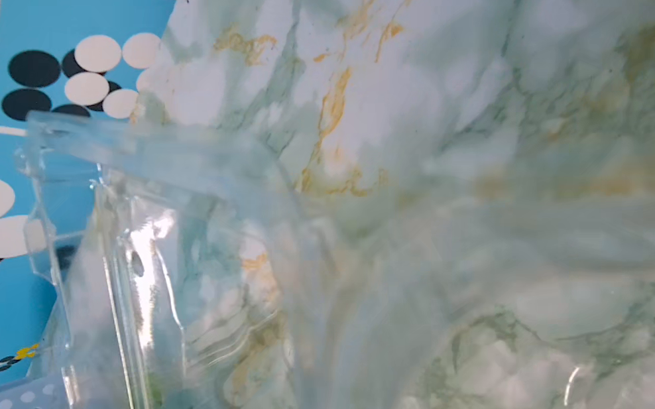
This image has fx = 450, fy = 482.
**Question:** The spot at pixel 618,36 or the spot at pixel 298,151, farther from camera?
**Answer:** the spot at pixel 298,151

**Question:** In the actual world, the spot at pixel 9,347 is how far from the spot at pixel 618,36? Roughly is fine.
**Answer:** 61 cm

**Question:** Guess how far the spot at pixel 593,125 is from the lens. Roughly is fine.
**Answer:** 13 cm

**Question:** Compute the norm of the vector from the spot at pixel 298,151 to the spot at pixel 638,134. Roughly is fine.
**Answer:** 12 cm

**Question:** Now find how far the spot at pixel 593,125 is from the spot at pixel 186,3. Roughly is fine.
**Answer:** 19 cm

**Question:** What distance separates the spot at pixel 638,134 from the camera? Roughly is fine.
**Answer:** 12 cm

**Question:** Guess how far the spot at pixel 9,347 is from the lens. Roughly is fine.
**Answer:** 50 cm

